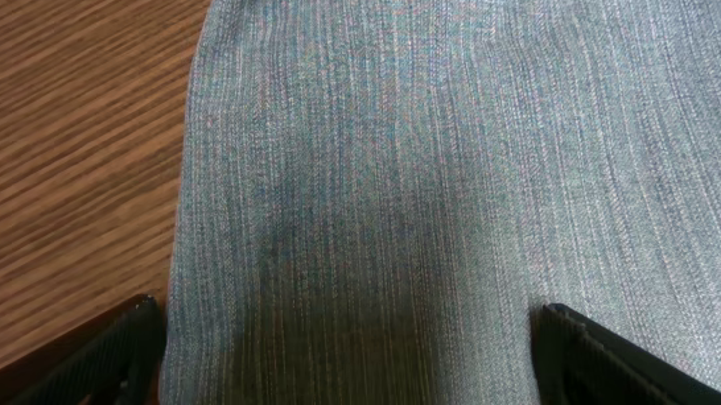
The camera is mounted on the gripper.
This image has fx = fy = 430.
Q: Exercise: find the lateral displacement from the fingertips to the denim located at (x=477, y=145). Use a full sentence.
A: The left/right gap between the gripper fingers and the denim located at (x=477, y=145) measures 34 millimetres right.
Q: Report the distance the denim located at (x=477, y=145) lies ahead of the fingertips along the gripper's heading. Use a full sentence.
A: The gripper's remaining advance to be level with the denim located at (x=477, y=145) is 33 millimetres.
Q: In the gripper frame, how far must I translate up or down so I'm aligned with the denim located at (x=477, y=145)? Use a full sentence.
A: From the hand camera's perspective, the denim located at (x=477, y=145) is offset from the gripper centerline by 28 millimetres up.
